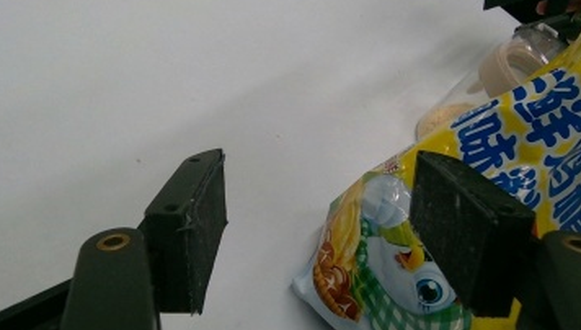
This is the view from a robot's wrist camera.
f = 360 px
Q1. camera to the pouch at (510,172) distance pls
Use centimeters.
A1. approximately 13.9cm

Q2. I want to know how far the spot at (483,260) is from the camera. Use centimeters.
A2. approximately 7.3cm

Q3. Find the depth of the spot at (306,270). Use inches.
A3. approximately 8.0in

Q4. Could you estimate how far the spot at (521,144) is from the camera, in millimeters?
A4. approximately 138mm

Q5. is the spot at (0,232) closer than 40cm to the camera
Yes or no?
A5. yes

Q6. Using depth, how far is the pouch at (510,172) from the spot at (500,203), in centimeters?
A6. approximately 7.7cm

